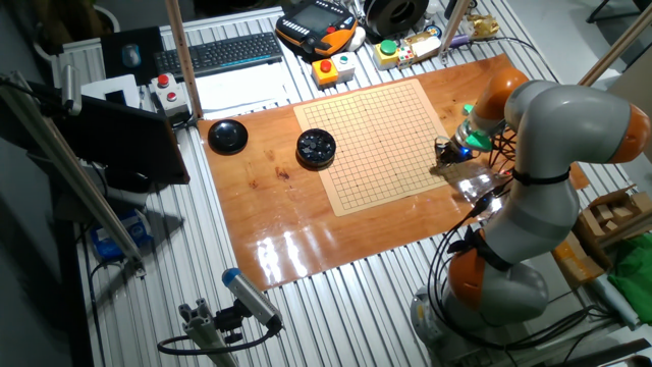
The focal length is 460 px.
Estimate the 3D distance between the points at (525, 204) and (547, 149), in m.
0.12
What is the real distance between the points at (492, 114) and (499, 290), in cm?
48.6
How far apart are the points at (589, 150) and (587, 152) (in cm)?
0.6
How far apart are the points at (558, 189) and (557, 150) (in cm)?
7.9
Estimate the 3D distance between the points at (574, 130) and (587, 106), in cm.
4.6
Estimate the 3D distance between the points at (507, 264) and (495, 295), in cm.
7.2
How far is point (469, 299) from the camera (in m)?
0.98
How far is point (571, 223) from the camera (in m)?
0.89
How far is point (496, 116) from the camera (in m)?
1.21
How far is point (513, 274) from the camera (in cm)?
96.8
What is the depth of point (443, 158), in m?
1.50
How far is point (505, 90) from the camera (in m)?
1.16
